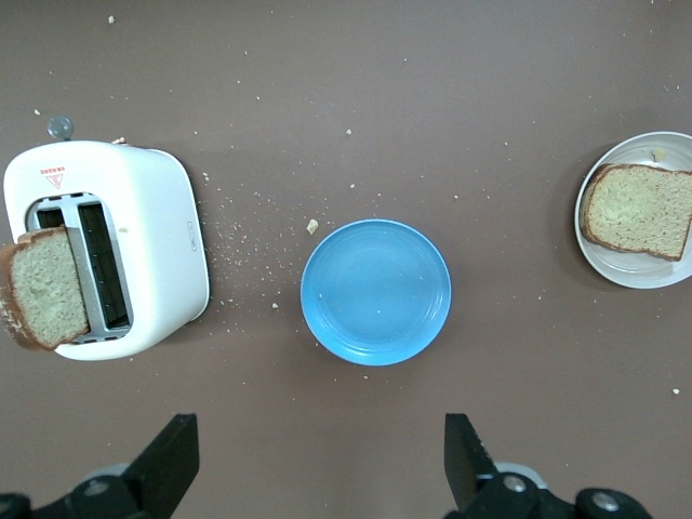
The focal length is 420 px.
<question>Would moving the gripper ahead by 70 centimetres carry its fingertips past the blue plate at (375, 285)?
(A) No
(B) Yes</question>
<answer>B</answer>
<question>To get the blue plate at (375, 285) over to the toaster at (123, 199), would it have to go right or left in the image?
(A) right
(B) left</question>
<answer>B</answer>
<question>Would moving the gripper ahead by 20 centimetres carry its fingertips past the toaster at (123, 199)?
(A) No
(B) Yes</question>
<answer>A</answer>
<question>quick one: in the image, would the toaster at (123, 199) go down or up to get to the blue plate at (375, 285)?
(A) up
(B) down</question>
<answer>B</answer>
